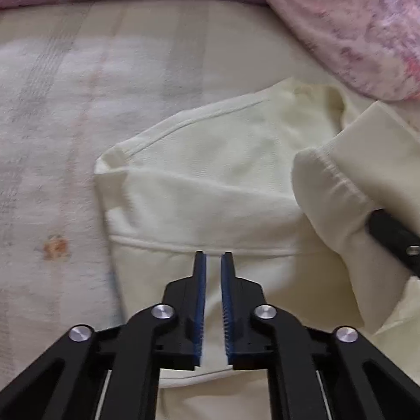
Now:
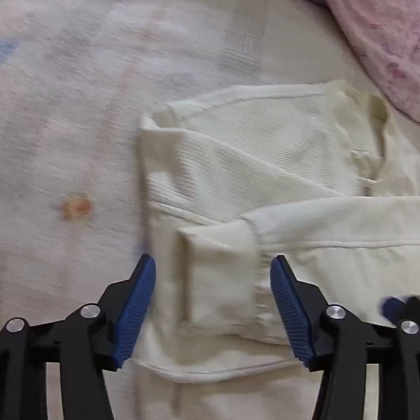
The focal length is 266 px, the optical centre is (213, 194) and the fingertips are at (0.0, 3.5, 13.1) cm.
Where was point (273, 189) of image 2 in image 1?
[220, 206]
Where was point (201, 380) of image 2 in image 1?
[176, 385]
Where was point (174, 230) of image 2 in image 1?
[131, 257]
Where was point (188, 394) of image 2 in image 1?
[170, 398]
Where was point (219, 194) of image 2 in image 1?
[167, 220]
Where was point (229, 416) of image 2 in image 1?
[212, 417]
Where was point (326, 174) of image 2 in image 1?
[277, 180]
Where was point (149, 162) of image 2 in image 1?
[105, 201]
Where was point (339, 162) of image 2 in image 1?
[291, 164]
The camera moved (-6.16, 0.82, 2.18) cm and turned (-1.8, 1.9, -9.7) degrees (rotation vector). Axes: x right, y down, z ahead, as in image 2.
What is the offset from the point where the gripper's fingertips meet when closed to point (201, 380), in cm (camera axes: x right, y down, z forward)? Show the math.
Match in image 1: (176, 385)
Lens distortion: too large to triangulate
Depth ~ 18.7 cm
Right of the camera ~ -1.0 cm
Down from the camera ~ 16.0 cm
Offset = (right, down, depth) - fingertips = (-1.0, 16.0, 18.7) - (0.0, 3.5, 13.1) = (-1.0, 12.5, 5.6) cm
If I closed now, would that point be between the fingertips? no
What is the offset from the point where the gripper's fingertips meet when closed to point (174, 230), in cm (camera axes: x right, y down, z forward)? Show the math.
Match in image 1: (131, 257)
Lens distortion: too large to triangulate
Depth ~ 21.6 cm
Right of the camera = (x - centre x) * depth / focal length = (174 - 213) * 21.6 / 266 = -3.2 cm
Down from the camera = (y - centre y) * depth / focal length = (230 - 194) * 21.6 / 266 = 2.9 cm
Offset = (right, down, depth) - fingertips = (-3.2, 2.9, 21.6) - (0.0, 3.5, 13.1) = (-3.2, -0.6, 8.5) cm
If I closed now, would that point be between the fingertips? no
